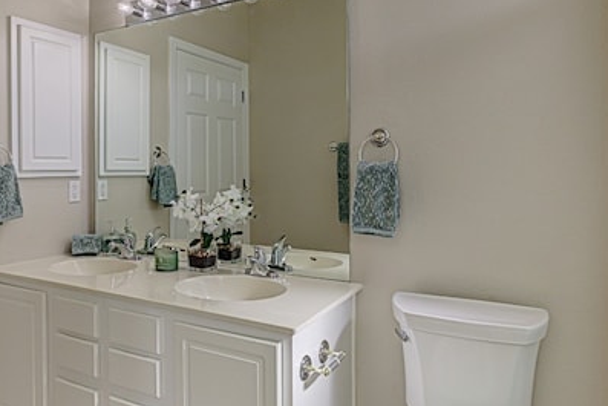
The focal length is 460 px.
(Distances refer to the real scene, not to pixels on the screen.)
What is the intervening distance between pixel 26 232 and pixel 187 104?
3.32 ft

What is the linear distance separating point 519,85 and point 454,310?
77 cm

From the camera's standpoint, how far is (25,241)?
7.12ft

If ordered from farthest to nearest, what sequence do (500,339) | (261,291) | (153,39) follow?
(153,39)
(261,291)
(500,339)

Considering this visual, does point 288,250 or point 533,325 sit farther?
point 288,250

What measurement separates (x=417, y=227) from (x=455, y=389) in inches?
21.4

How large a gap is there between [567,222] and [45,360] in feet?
6.61

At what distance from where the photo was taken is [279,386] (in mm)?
1367

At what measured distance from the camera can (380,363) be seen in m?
1.82

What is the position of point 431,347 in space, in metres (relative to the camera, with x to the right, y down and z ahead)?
(0.39, 0.45, 1.53)

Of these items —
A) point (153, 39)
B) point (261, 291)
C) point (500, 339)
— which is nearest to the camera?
point (500, 339)

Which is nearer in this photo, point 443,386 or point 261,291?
point 443,386

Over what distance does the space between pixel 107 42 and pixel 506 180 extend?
2.07 metres

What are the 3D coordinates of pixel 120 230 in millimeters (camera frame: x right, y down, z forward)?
(-983, 144, 2392)

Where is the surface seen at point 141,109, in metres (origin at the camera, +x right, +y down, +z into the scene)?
(-0.84, -0.48, 2.29)

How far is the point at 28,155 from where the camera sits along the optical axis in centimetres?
215

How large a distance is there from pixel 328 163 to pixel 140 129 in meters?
1.06

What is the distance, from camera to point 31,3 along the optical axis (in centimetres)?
214

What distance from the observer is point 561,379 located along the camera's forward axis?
5.23 ft

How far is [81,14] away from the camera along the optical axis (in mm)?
2396

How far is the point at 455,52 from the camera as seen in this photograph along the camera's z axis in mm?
1636

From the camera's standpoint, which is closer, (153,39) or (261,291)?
(261,291)

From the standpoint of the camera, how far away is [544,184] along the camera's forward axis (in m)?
1.57
